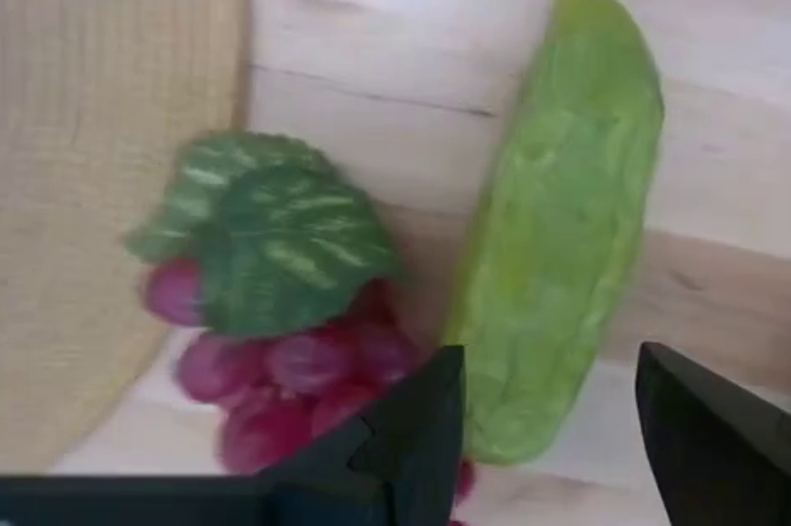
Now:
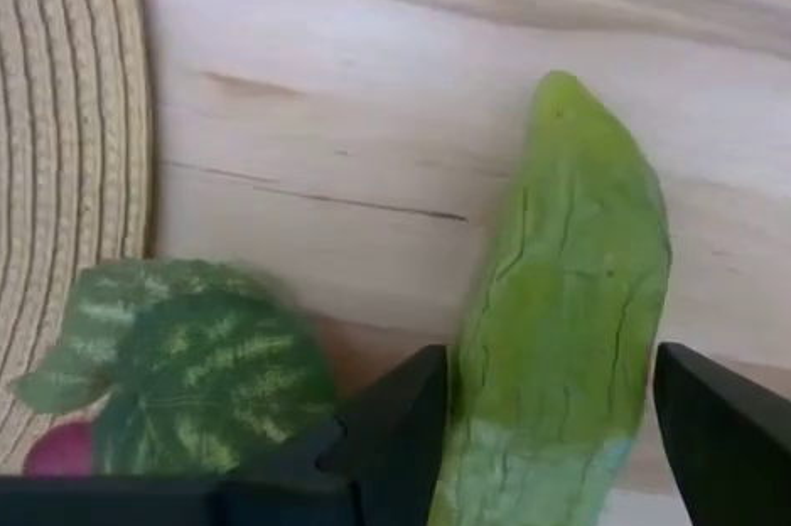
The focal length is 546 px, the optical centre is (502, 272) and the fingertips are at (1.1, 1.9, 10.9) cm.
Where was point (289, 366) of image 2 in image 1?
[351, 217]
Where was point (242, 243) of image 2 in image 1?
[310, 134]
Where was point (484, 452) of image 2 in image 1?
[506, 271]
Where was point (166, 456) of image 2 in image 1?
[256, 267]
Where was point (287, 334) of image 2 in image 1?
[349, 196]
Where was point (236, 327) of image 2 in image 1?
[309, 188]
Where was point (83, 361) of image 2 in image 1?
[185, 214]
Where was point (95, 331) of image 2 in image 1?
[194, 191]
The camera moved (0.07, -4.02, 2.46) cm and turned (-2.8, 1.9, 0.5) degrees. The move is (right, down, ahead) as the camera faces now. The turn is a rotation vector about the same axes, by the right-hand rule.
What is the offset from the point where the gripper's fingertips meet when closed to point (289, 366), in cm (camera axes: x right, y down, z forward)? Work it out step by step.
In image 1: (351, 217)
Lens distortion: small
Without the rotation = (351, 217) rotated by (2.8, -1.9, -0.5) degrees = (330, 191)
Disparity in y = 191 − 366 = -175 px
Pixels from centre = 191 − 272 = -81 px
Depth = (focal length × move down − pixels from centre × move ahead) / disparity = (546 × (-4.02) − (-81) × 2.46) / (-175) = (-2194.92 − (-199.26)) / (-175) = -1995.66 / (-175) = 11.4 cm
Right of the camera = (x − centre x) × depth / focal length = (289 − 502) × 11.4 / 546 = -4.4 cm
Down from the camera = (y − centre y) × depth / focal length = (366 − 272) × 11.4 / 546 = 2.0 cm
From the fingertips = (right, down, depth) − fingertips = (-4.4, 2.0, 11.4) − (1.1, 1.9, 10.9) = (-5.5, 0.1, 0.5) cm
Is that point where the fingertips would close? no
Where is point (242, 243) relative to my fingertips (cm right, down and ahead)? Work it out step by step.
In image 1: (310, 134)
Lens distortion: small
Without the rotation = (310, 134) rotated by (2.8, -1.9, -0.5) degrees = (285, 105)
Disparity in y = 105 − 243 = -138 px
Pixels from centre = 105 − 272 = -167 px
Depth = (focal length × move down − pixels from centre × move ahead) / disparity = (546 × (-4.02) − (-167) × 2.46) / (-138) = (-2194.92 − (-410.82)) / (-138) = -1784.1 / (-138) = 12.9 cm
Right of the camera = (x − centre x) × depth / focal length = (242 − 502) × 12.9 / 546 = -6.1 cm
Down from the camera = (y − centre y) × depth / focal length = (243 − 272) × 12.9 / 546 = -0.7 cm
From the fingertips = (right, down, depth) − fingertips = (-6.1, -0.7, 12.9) − (1.1, 1.9, 10.9) = (-7.2, -2.6, 2.0) cm
Is that point where the fingertips would close? no
